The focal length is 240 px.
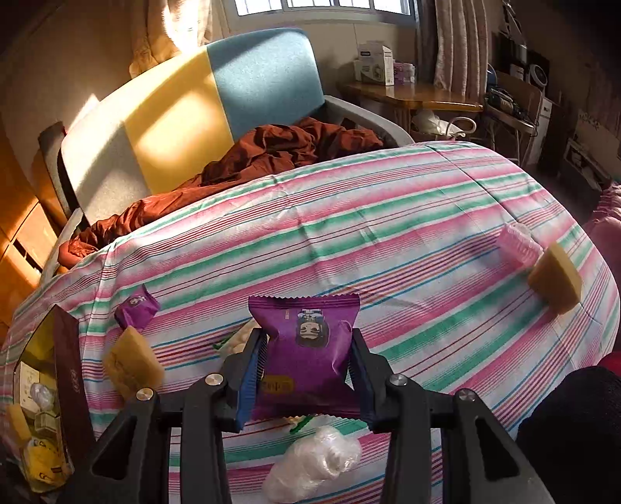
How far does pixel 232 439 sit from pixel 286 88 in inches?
37.48

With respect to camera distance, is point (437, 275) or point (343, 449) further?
point (437, 275)

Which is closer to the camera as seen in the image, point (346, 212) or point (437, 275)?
point (437, 275)

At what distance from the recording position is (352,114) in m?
0.619

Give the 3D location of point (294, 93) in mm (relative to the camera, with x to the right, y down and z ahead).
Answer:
(-40, -646, 691)

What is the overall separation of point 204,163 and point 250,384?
89.0cm

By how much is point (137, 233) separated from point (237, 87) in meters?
0.636

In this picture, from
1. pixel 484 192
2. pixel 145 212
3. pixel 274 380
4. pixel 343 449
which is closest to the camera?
pixel 274 380

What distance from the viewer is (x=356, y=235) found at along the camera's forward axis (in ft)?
0.922

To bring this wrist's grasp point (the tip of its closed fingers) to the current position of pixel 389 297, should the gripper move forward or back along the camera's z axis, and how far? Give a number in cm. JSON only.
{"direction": "forward", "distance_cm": 9.5}

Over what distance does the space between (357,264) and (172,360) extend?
22.4cm

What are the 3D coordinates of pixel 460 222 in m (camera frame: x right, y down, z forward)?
(0.212, -0.066, 0.271)

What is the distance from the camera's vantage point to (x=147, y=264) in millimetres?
299

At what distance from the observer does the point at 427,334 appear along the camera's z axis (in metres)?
0.193

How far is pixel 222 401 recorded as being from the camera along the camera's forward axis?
2.60 inches

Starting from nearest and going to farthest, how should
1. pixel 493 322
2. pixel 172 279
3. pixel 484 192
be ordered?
1. pixel 493 322
2. pixel 172 279
3. pixel 484 192

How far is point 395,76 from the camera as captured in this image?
31.54 inches

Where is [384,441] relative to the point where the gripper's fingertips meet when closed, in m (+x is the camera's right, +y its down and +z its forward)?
(0.060, 0.096, 0.013)

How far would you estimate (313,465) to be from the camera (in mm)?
118

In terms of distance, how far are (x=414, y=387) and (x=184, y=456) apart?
0.073 m

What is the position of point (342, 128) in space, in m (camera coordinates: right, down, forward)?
(0.096, -0.371, 0.538)

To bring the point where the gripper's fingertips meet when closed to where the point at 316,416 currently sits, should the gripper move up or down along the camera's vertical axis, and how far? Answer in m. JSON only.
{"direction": "down", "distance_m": 0.080}

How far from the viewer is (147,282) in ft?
0.914

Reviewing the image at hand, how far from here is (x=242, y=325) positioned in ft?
0.743

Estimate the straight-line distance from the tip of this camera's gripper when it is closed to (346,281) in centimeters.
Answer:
12.2

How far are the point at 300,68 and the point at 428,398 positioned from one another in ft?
3.193

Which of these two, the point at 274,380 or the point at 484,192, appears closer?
the point at 274,380
